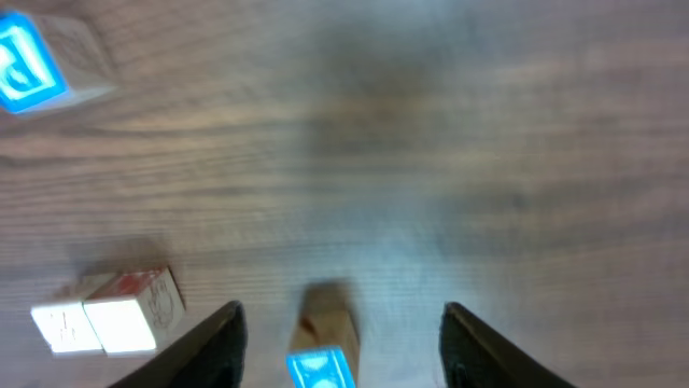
For the fingers to line up with the blue-sided block @ 319,368, the hand should shift 1.1 centimeters to the left.
For alignment with the white ice-cream block @ 135,308, the direction of travel is left.
The vertical component of the blue-sided block @ 319,368's offset from the gripper axis, in the wrist image, is 7.4 centimeters down.
In the gripper's forward direction, the gap from the tips to the blue-sided block @ 319,368 measures 4.4 centimeters.
